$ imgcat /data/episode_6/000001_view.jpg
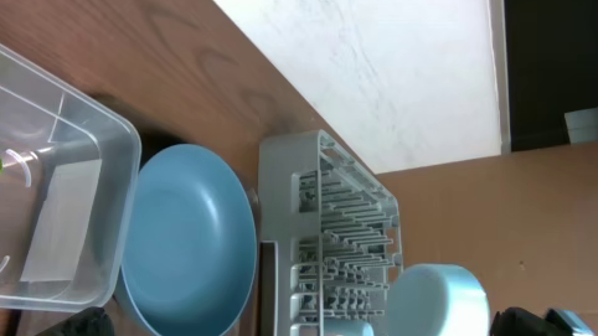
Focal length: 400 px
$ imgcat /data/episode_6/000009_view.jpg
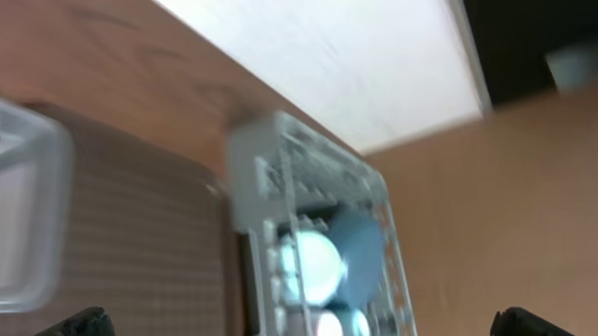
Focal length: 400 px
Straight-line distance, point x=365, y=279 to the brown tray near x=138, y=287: 40.0 cm.
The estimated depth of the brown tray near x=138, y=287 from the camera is 41.9 cm.
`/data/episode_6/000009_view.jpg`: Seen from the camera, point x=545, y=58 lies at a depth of 89.8 cm.
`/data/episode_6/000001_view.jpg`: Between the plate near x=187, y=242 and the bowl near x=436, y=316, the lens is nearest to the bowl.
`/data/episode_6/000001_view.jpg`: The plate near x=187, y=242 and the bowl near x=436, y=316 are 27.8 cm apart.
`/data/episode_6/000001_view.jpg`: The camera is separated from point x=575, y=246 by 91.6 cm.
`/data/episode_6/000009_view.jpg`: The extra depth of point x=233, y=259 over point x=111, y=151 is 11.7 cm.
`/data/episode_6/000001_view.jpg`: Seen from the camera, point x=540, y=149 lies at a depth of 102.3 cm.
